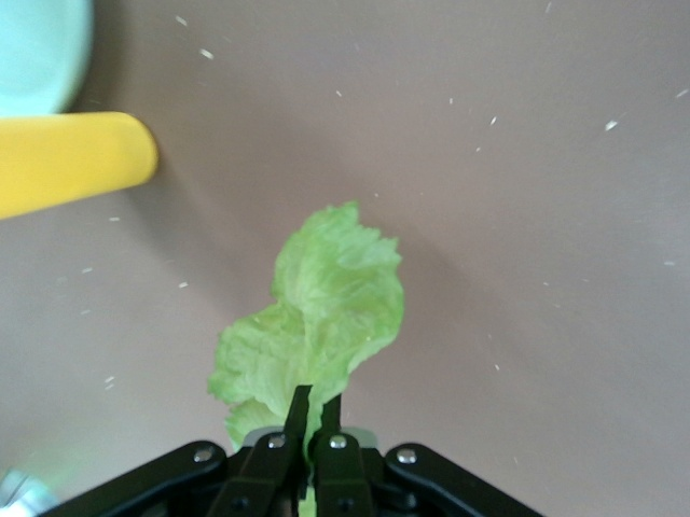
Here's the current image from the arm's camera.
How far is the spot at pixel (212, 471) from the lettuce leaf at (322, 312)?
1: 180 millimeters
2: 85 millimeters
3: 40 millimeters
2: 85 millimeters

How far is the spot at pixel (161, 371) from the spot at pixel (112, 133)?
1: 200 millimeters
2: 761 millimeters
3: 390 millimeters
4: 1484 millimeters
1: 200 millimeters

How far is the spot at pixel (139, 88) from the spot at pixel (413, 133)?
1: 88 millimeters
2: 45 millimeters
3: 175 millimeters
3: 175 millimeters

